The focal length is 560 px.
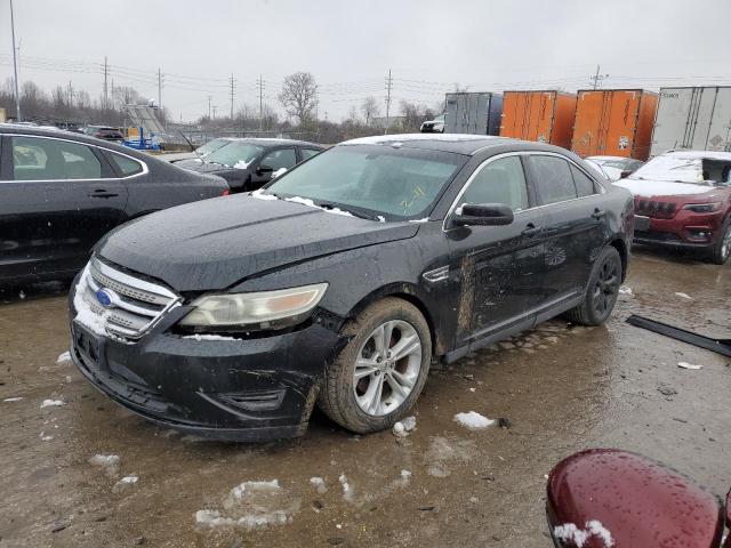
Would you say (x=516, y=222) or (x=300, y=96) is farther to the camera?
(x=300, y=96)

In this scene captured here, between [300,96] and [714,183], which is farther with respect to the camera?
[300,96]

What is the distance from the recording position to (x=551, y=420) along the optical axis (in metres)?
3.40

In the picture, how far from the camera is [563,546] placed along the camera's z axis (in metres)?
1.04

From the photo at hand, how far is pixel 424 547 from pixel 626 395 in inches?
86.1

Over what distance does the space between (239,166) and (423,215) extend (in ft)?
21.0

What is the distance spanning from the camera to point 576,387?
3.89 m

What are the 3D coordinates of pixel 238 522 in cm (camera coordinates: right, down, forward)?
(-53, 104, 234)

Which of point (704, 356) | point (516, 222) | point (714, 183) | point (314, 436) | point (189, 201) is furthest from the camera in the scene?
point (714, 183)

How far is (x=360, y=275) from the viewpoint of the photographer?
280 cm

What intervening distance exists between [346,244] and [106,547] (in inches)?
65.5

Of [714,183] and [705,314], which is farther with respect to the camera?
[714,183]

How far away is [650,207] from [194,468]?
25.2 feet

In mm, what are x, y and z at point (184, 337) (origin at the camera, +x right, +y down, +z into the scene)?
(-813, 285, 2514)

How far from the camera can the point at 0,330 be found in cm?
427

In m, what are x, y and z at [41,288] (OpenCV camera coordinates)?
(-3.12, 0.14, 5.39)

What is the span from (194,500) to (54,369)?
1.79 meters

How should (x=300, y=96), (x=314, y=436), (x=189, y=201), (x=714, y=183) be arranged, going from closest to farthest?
1. (x=314, y=436)
2. (x=189, y=201)
3. (x=714, y=183)
4. (x=300, y=96)

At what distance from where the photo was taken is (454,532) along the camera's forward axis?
2.37 m

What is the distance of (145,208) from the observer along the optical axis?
525 centimetres

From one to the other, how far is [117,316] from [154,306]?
0.82 ft

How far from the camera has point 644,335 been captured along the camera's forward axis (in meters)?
5.03

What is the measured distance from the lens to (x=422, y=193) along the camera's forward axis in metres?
3.51
